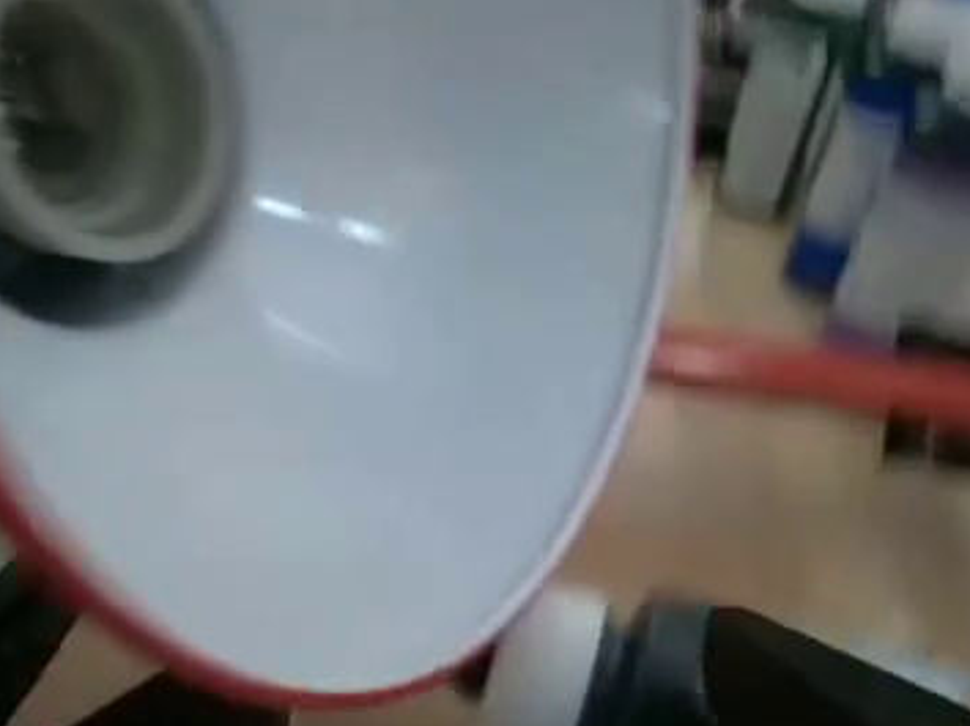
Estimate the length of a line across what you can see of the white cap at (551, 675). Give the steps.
Real span ~ 1.3 cm
Edge pixels: (495, 660), (587, 686)
Span in pixels = sqrt((587 - 495)**2 + (686 - 660)**2) = 96 px
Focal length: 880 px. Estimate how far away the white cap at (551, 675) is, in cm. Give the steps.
Distance = focal length * real span / span in pixels = 880 * 1.3 / 96 = 11.9 cm
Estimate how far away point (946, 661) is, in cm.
17.2
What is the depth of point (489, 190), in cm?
11.3
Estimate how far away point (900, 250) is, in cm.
24.3
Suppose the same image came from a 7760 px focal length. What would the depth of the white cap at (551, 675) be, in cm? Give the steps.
Distance = focal length * real span / span in pixels = 7760 * 1.3 / 96 = 105.1 cm
